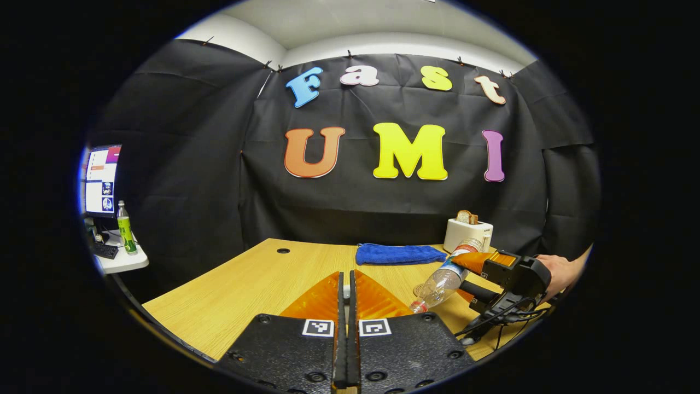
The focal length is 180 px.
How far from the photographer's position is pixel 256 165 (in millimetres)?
775

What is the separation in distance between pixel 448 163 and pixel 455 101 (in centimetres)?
43.1

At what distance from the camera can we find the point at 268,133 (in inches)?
31.23

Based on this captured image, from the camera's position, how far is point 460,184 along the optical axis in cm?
64.4

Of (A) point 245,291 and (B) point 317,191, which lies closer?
(A) point 245,291

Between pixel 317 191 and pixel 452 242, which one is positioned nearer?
pixel 452 242

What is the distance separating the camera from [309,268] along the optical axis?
0.482 metres

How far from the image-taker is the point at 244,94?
706mm

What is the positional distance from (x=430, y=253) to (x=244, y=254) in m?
0.669

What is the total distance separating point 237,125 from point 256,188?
420 mm

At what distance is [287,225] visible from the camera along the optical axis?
76.8 cm

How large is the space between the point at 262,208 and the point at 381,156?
2.052ft

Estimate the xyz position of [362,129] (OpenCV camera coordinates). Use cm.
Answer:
(6.8, -36.5, 73.6)

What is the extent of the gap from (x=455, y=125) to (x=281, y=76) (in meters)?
1.120

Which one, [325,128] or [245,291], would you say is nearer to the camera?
[245,291]

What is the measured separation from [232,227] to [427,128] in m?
1.073

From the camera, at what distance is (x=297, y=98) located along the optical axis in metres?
0.812

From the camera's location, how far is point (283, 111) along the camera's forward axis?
80.4 centimetres

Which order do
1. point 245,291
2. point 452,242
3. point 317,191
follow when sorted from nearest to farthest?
point 245,291 < point 452,242 < point 317,191

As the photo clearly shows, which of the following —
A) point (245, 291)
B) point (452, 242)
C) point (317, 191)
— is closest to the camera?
point (245, 291)

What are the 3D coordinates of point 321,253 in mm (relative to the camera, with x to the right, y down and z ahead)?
(-97, 222, 618)

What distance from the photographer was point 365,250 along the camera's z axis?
2.011ft

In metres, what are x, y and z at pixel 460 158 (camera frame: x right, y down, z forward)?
(0.505, -0.212, 0.646)
